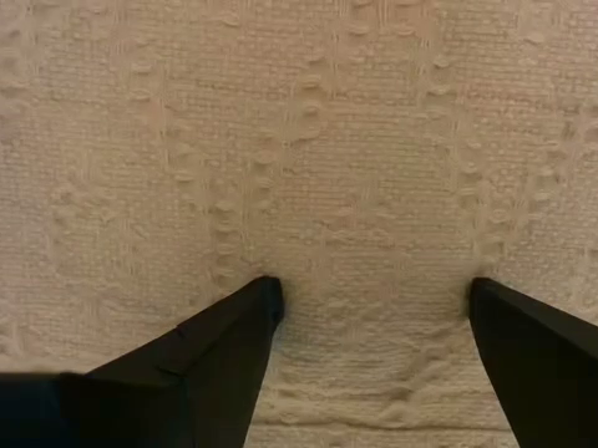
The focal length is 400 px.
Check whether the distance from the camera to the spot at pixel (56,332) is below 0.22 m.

yes

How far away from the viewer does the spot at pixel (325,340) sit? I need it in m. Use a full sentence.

The distance between the lens and the spot at pixel (325,340) is 0.109 m.

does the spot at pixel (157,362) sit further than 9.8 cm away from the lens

no

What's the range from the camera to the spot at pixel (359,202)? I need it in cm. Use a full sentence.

The spot at pixel (359,202) appears at a camera distance of 9.7 cm.

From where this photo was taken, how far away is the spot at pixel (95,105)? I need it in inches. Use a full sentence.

From where the picture was taken, the spot at pixel (95,105) is about 3.7 in away.

